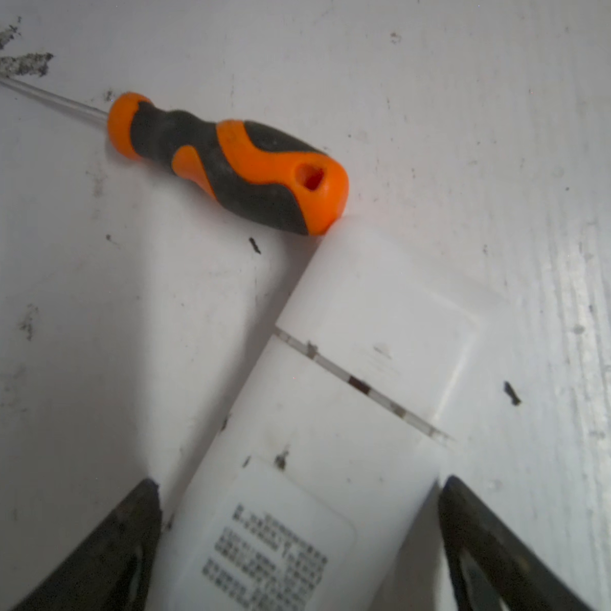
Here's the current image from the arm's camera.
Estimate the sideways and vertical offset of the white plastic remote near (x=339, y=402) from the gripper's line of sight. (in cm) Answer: 1.1 cm to the right and 2.7 cm up, then it's aligned.
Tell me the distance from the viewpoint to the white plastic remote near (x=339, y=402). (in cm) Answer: Looks like 8.6 cm.
